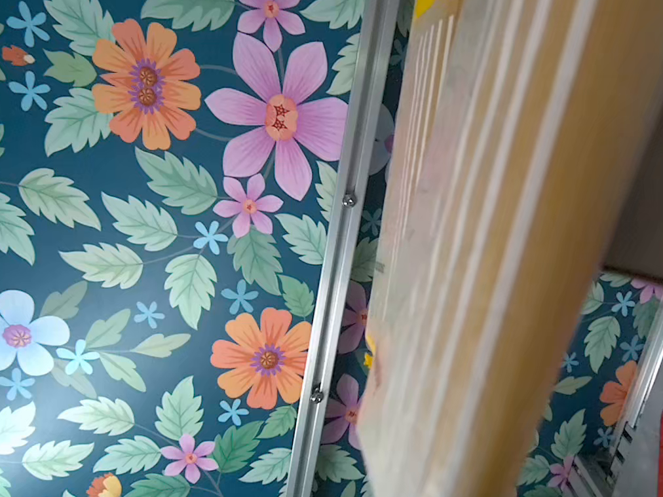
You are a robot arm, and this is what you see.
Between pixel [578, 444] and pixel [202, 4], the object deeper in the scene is pixel [578, 444].
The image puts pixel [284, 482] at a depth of 57.7 centimeters.
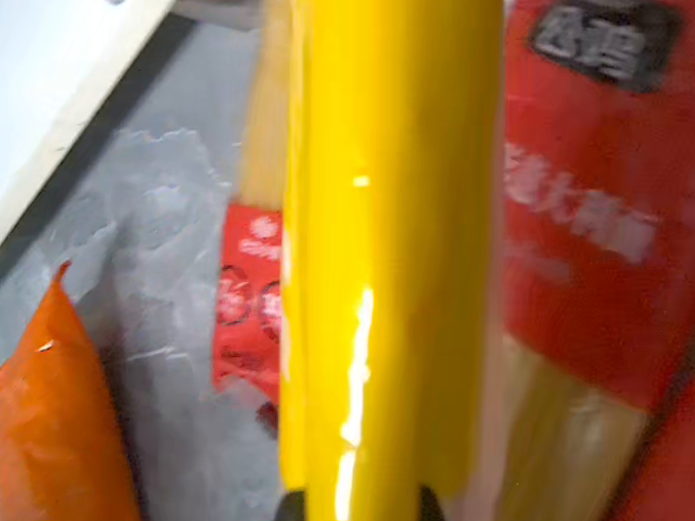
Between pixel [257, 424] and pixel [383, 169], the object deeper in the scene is pixel [257, 424].
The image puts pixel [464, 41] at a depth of 6.2 centimeters.
